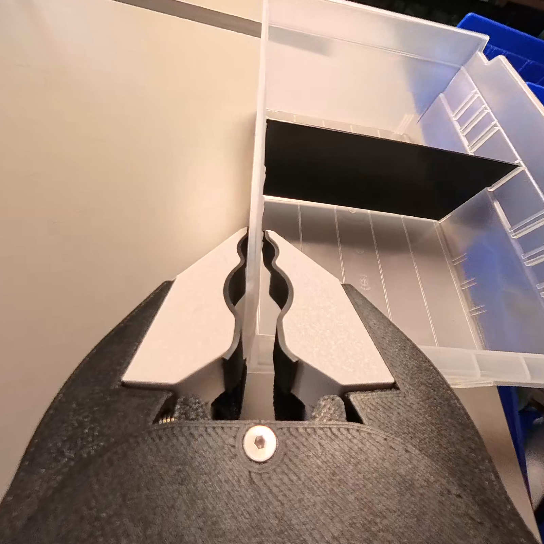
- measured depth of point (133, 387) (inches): 2.5
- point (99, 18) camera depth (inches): 12.3
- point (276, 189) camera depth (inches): 9.2
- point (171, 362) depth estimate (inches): 2.7
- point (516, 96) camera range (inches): 8.7
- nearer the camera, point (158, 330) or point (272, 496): point (272, 496)
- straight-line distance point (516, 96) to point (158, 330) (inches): 12.3
